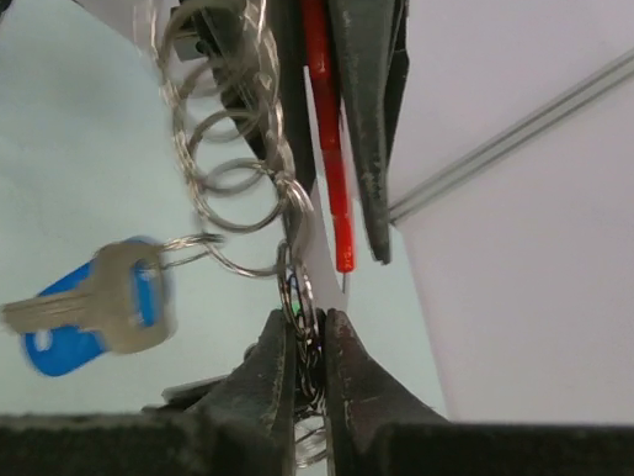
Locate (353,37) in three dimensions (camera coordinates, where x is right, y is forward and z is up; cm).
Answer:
(0.8, 12.4, 4.6)

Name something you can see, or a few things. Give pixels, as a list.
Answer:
- keys (113, 296)
- small split ring (297, 285)

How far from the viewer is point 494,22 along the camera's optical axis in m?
0.761

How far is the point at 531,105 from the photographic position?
0.884m

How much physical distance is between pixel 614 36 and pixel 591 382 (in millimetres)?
509

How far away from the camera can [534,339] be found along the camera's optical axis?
761mm

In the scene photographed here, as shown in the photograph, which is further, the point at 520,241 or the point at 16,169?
the point at 520,241

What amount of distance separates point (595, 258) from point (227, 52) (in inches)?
29.66

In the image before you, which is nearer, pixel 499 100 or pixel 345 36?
pixel 345 36

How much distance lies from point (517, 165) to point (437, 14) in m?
0.304

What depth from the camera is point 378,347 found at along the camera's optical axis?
73.5 cm

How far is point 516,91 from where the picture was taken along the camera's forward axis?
0.860 m

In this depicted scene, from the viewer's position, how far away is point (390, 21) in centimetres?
12.7

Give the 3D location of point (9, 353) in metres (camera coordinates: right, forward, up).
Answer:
(-0.213, 0.360, -0.080)

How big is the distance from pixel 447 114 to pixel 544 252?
272 mm

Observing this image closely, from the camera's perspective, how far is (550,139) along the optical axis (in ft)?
2.894

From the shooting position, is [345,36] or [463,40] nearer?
[345,36]

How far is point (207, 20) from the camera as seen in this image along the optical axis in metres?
0.124
